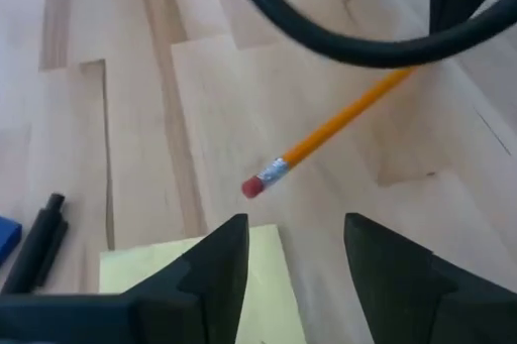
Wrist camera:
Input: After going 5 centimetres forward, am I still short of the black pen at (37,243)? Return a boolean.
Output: False
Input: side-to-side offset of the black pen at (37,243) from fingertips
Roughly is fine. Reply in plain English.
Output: Seen from the wrist camera, the black pen at (37,243) is offset from the fingertips by 11 centimetres to the left.
